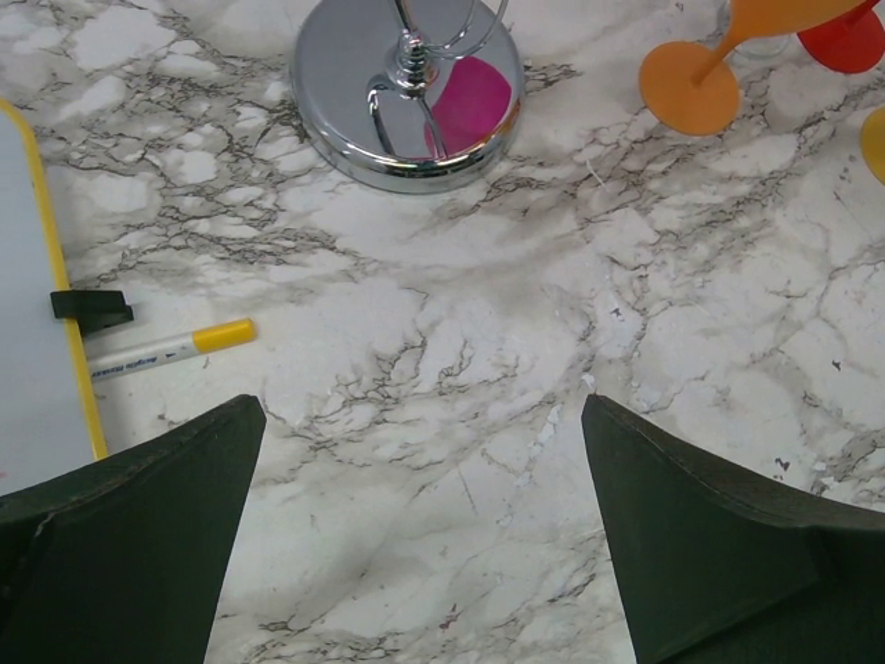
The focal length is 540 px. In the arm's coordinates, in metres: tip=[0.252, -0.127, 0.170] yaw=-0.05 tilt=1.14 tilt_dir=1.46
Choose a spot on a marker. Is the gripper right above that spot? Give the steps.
Marker: at (183, 346)
Where the gripper would land: (393, 445)
Error right in the picture ≈ -0.114 m
Error up in the picture ≈ 0.049 m
Picture right, in the arm's axes = (cos(yaw), sin(yaw)) = (cos(-0.05), sin(-0.05)) = (0.999, -0.050)
Picture up, in the arm's axes = (-sin(yaw), cos(yaw)) = (0.050, 0.999)
Move = error right × picture right + error up × picture up = -0.114 × (0.999, -0.050) + 0.049 × (0.050, 0.999) = (-0.111, 0.055) m
New position = tip + move = (0.252, -0.127) + (-0.111, 0.055) = (0.141, -0.072) m
Distance to move = √((-0.111)² + 0.055²) = 0.124 m
Lined up (within 0.02 m)? 0.124 ≥ 0.02, so no
